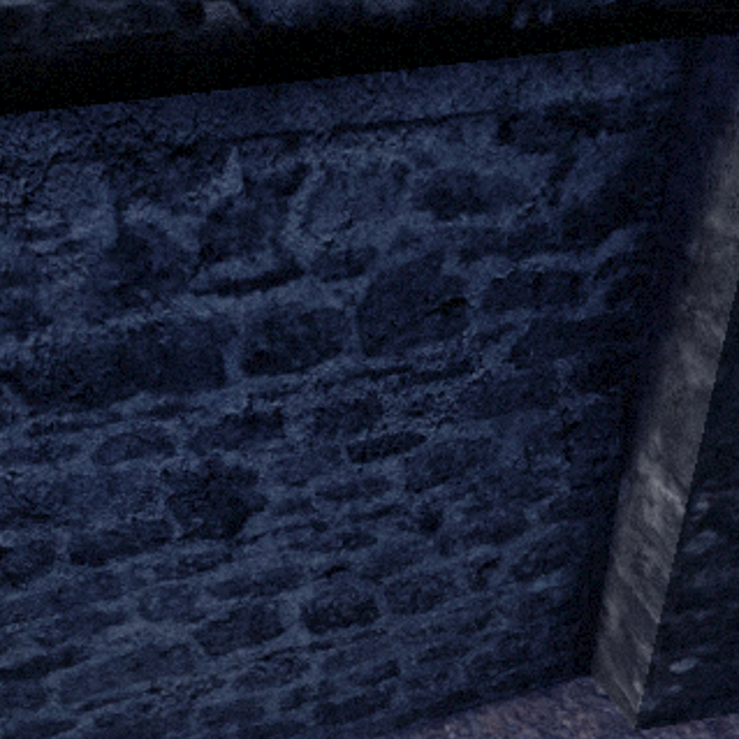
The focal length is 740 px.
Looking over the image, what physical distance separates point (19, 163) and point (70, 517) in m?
1.05

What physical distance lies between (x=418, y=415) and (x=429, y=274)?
0.49 metres

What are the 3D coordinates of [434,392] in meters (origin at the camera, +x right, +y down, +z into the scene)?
(0.21, 0.08, 2.38)

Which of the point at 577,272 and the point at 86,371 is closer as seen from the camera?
the point at 86,371

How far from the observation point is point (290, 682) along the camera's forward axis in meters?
2.87

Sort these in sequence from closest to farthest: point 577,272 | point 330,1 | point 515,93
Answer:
1. point 330,1
2. point 515,93
3. point 577,272

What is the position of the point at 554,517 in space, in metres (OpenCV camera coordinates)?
(0.72, 0.58, 2.81)

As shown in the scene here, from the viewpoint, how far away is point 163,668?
2658mm

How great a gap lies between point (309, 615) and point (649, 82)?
2.07m

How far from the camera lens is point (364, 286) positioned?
2.15 meters

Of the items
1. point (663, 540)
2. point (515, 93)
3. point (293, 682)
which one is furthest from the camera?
point (293, 682)

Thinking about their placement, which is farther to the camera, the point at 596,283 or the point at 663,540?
the point at 663,540

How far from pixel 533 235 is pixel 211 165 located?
36.8 inches

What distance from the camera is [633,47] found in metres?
2.07

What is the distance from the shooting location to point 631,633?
299 centimetres

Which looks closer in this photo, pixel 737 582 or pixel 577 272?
pixel 577 272

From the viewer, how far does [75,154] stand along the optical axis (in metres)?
1.81

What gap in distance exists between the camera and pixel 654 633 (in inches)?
111

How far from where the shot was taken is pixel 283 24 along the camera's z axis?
161cm

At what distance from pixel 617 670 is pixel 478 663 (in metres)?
0.63

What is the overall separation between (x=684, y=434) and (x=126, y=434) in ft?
5.79

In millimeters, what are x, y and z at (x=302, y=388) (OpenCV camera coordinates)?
(-200, 65, 2251)

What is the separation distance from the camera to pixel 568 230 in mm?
2232
